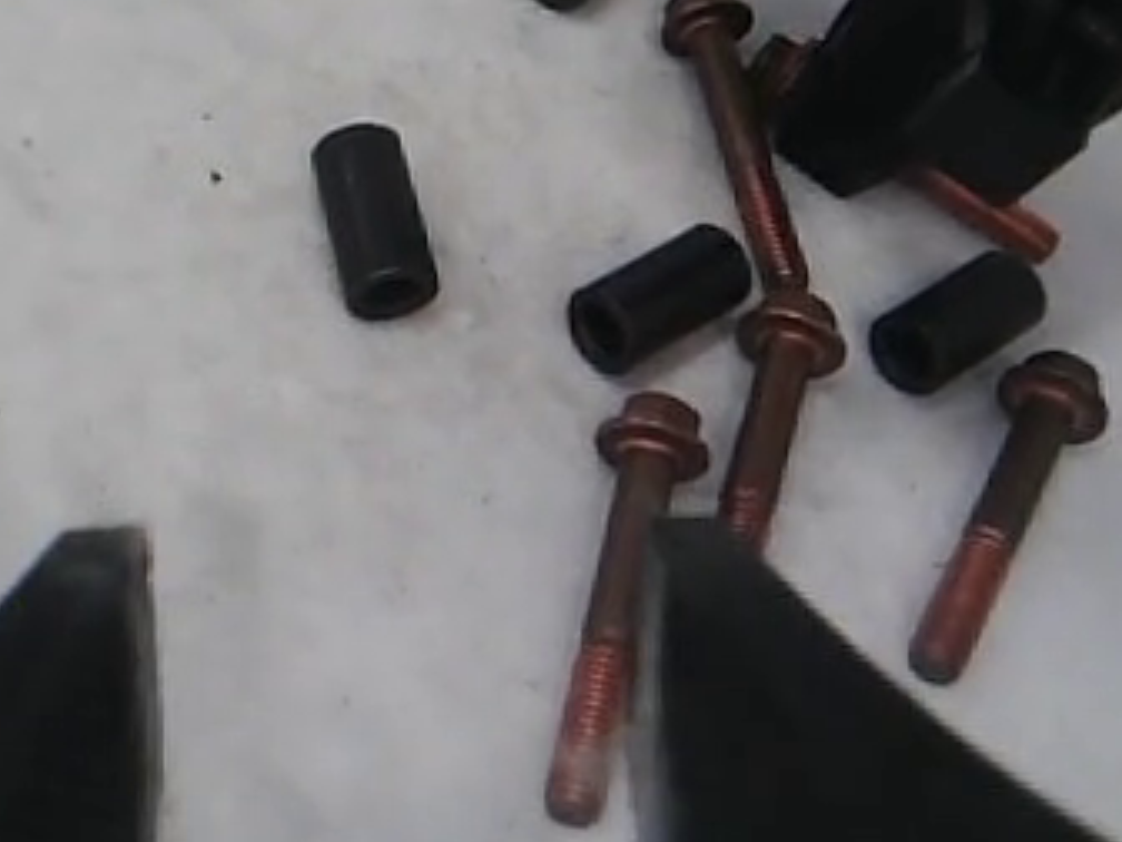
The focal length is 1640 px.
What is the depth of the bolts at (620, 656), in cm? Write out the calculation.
Actual size: about 7.0 cm
Edges: (596, 820), (661, 394)
Size in the image = sqrt((661 - 596)^2 + (820 - 394)^2) = 431 px
Distance = focal length * actual size / size in the image = 1640 * 7.0 / 431 = 26.6 cm
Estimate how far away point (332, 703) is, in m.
0.254
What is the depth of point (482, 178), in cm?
32.6
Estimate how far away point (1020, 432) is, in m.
0.314
